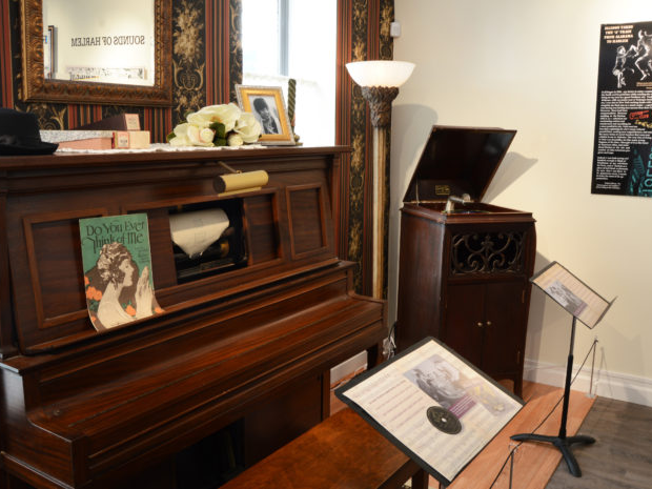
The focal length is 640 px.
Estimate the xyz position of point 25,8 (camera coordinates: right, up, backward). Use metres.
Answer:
(-0.91, 0.71, -1.93)

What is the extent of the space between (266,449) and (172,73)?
4.88 feet

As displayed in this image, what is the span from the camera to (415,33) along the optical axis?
4.09 meters

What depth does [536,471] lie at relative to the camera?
9.41 feet

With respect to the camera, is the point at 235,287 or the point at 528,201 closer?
the point at 235,287

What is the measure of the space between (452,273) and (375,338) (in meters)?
1.10

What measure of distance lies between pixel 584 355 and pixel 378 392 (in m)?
2.74

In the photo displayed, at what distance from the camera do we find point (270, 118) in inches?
96.2

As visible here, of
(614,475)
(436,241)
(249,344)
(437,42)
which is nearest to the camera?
(249,344)

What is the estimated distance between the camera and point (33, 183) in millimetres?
1468

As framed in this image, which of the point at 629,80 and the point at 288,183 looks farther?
the point at 629,80

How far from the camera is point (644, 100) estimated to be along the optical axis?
3.48 m

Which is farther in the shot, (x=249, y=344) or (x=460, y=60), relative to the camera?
(x=460, y=60)

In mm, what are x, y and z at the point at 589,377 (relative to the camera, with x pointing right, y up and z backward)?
(1556, -783, -3796)

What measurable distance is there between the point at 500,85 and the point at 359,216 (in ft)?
3.79

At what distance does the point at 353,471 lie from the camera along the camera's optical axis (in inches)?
73.3

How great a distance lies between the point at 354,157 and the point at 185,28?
155 cm

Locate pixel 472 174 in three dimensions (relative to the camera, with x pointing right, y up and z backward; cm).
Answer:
(89, 43, -390)

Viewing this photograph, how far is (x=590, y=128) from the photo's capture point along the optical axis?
12.0 ft

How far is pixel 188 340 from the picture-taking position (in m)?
1.83

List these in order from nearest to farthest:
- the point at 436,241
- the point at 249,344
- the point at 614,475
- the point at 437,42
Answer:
the point at 249,344
the point at 614,475
the point at 436,241
the point at 437,42

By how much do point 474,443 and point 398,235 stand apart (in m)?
2.86

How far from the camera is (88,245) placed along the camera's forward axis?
5.23ft
